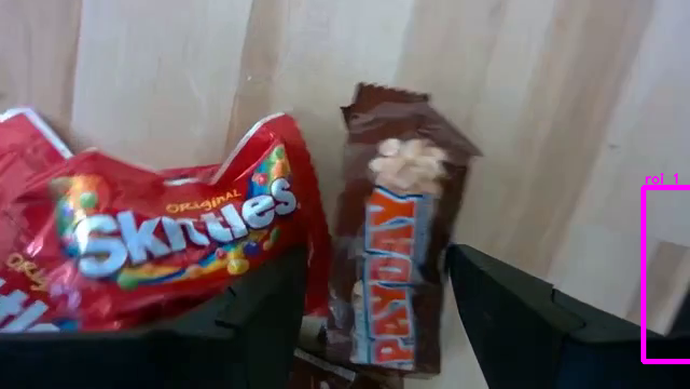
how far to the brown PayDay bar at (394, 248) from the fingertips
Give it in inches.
0.6 inches
